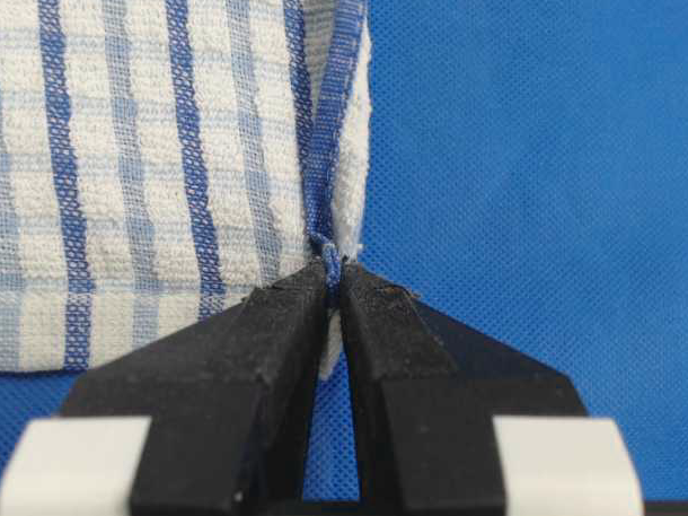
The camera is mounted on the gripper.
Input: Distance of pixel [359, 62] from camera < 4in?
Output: No.
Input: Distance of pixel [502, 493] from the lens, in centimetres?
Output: ~6.7cm.
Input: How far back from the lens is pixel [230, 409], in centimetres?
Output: ~7.7cm.
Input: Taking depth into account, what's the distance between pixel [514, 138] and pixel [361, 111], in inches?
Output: ~1.9in.
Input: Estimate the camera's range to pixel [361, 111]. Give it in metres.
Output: ~0.168m.
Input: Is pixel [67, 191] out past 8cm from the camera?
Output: Yes.
